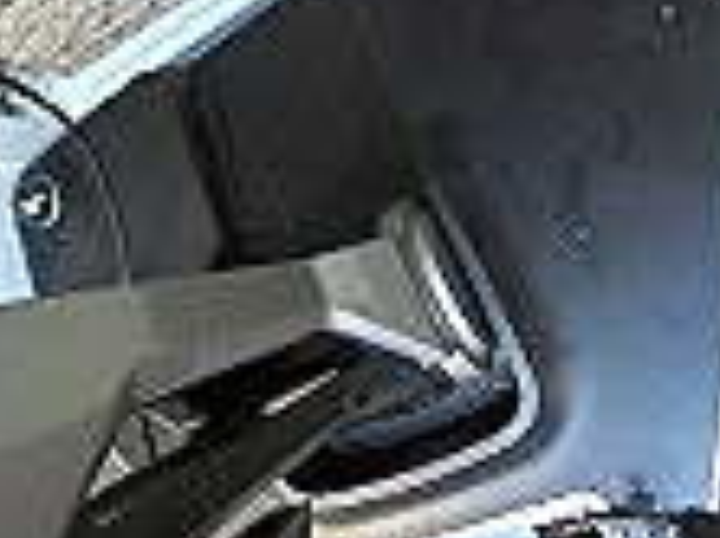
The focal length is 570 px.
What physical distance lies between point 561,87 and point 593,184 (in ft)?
0.238

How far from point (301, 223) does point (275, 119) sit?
0.105m

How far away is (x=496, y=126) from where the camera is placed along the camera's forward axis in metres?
0.402

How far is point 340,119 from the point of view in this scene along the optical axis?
1.607 feet

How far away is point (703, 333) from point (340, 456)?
28.9 cm

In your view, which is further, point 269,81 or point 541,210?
point 269,81

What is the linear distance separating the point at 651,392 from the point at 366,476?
0.211m

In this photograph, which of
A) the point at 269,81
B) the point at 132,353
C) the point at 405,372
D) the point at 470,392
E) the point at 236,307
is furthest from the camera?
the point at 269,81

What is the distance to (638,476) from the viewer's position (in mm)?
356

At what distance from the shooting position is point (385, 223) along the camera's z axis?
1.153 feet

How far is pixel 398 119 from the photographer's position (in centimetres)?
46.3

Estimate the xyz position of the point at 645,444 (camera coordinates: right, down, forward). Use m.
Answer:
(0.185, 0.114, 0.355)

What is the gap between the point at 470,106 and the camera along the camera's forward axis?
41.0 centimetres

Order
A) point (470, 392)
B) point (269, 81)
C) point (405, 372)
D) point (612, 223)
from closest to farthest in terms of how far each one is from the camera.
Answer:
1. point (405, 372)
2. point (612, 223)
3. point (470, 392)
4. point (269, 81)

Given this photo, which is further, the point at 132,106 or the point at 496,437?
the point at 132,106

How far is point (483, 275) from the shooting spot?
373mm

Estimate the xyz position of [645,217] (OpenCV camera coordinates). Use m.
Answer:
(0.187, -0.034, 0.359)

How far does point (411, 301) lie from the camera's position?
317 millimetres

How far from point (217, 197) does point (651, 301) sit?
366 millimetres

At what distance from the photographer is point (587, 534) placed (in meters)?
0.367

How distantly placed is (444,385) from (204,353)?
0.692 feet

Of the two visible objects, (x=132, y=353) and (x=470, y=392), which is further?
(x=470, y=392)

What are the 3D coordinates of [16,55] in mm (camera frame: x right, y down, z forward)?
(-411, -257, 705)
